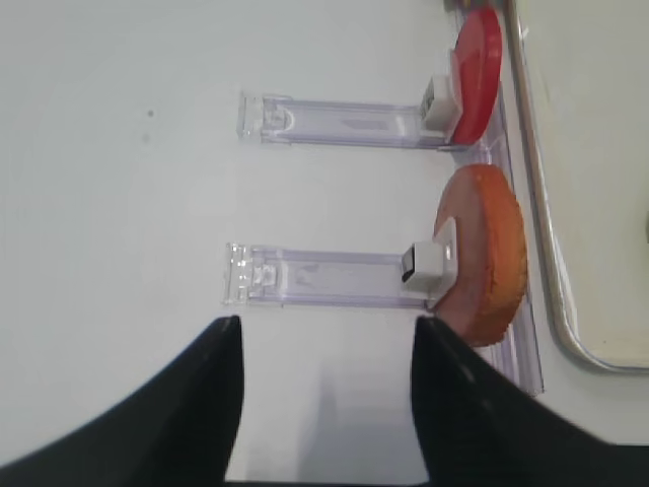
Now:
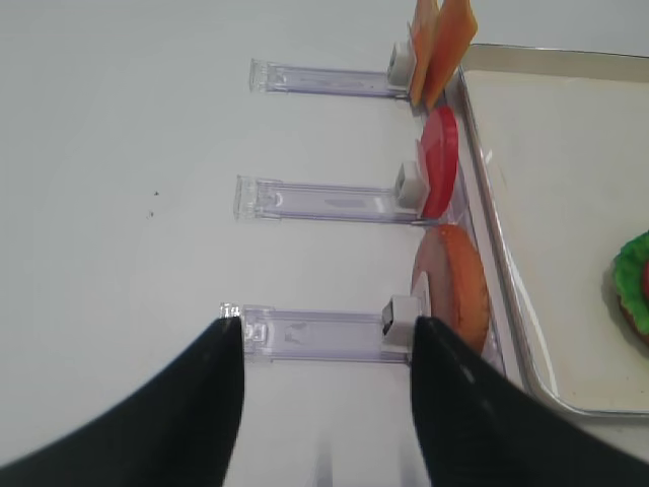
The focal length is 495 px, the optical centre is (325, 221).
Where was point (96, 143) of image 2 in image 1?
[79, 53]
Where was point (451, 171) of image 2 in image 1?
[491, 93]
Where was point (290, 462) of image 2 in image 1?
[302, 410]
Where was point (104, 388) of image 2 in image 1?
[107, 333]
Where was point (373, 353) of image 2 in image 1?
[391, 298]
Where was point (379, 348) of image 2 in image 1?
[398, 293]
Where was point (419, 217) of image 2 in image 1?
[447, 142]
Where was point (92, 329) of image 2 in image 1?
[90, 270]
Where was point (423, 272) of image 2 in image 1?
[451, 217]
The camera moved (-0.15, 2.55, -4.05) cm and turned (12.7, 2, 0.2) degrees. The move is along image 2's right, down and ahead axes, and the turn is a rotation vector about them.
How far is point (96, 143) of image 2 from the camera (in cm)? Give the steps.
Same point in image 1: (79, 53)
Lens distortion: small
Without the rotation = (79, 53) rotated by (-12.7, -2, -0.2) degrees = (69, 168)
Parallax in x = 69 - 96 = -27 px
Pixels from centre = 69 - 325 = -256 px
Depth = (focal length * move right - pixels from centre * move ahead) / parallax = (495 * (-0.15) - (-256) * (-4.05)) / (-27) = (-74.25 - 1036.8) / (-27) = -1111.05 / (-27) = 41.1 cm
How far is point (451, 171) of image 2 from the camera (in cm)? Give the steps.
Same point in image 1: (491, 93)
Lens distortion: small
Without the rotation = (491, 93) rotated by (-12.7, -2, -0.2) degrees = (467, 206)
Parallax in y = 206 - 171 = 35 px
Pixels from centre = 206 - 221 = -15 px
Depth = (focal length * move down - pixels from centre * move ahead) / parallax = (495 * 2.55 - (-15) * (-4.05)) / 35 = (1262.25 - 60.75) / 35 = 1201.5 / 35 = 34.3 cm
